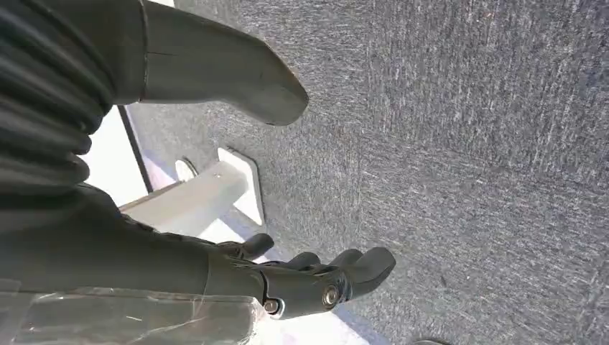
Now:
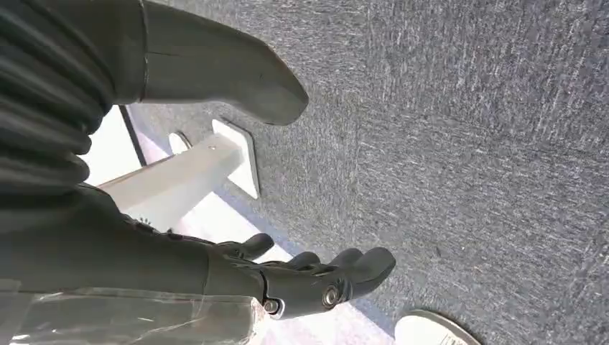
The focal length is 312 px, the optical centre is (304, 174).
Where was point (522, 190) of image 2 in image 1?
[523, 220]
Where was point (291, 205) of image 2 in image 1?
[295, 232]
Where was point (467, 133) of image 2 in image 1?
[467, 164]
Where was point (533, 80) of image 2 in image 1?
[527, 114]
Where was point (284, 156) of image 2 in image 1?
[288, 184]
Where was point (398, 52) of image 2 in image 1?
[397, 87]
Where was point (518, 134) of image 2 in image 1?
[516, 165]
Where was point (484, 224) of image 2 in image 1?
[488, 254]
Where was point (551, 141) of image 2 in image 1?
[548, 173]
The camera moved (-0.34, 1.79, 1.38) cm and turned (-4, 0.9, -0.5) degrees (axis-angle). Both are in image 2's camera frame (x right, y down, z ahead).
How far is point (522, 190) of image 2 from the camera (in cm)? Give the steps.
Match in image 1: (523, 220)
Lens distortion: small
With the camera's turn undone = (523, 220) rotated by (4, -0.9, 0.5) degrees = (514, 199)
Shift in y = 199 - 190 = 9 px, too small to triangulate
Depth by eye ≈ 50.7 cm
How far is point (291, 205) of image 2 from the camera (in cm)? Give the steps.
Match in image 1: (295, 232)
Lens distortion: small
With the camera's turn undone = (295, 232) rotated by (4, -0.9, 0.5) degrees = (290, 210)
Shift in y = 210 - 205 = 5 px, too small to triangulate
Depth by eye ≈ 104.0 cm
